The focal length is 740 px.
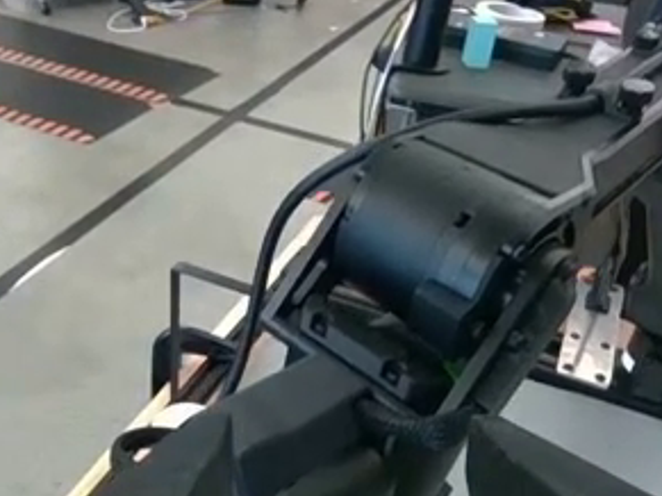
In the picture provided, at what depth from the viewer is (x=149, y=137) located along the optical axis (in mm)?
2816

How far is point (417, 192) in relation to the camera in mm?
236

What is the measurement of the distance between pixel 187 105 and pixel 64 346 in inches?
59.39

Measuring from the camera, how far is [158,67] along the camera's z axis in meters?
3.355

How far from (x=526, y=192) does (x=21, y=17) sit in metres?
4.003

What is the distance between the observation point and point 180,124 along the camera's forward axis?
9.644 feet

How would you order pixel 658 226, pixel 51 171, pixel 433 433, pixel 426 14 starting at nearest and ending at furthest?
1. pixel 433 433
2. pixel 658 226
3. pixel 426 14
4. pixel 51 171

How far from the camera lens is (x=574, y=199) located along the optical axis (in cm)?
23.4

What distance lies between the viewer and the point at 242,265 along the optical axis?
219.9 cm

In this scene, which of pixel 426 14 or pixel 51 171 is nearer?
pixel 426 14

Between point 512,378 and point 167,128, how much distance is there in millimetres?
2797

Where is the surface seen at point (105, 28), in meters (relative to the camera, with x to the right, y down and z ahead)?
(-1.118, -1.078, 3.677)

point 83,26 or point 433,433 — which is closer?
point 433,433

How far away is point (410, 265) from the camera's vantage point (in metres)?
0.233

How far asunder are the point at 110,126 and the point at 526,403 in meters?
2.477

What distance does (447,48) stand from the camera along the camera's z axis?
104.9 cm

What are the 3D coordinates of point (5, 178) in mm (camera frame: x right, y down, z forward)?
(-1109, -235, 2468)

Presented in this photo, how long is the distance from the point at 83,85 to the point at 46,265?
129.2 centimetres

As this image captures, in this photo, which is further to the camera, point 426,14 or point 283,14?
point 283,14

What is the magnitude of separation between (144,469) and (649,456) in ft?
2.194

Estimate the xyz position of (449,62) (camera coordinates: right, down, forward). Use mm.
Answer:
(154, -242, 1010)

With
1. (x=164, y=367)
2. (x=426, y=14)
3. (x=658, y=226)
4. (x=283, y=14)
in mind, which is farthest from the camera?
(x=283, y=14)

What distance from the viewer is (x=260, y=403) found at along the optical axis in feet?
0.687
